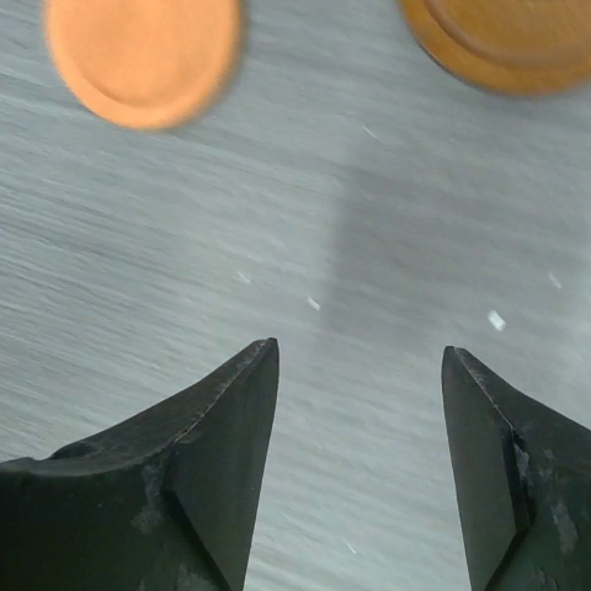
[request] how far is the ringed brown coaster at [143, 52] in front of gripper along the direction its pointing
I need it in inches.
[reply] 5.7 in
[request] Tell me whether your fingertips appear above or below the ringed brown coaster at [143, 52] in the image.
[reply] below
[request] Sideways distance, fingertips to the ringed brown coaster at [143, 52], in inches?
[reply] 3.7 in to the left
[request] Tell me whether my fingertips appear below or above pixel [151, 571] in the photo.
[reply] above
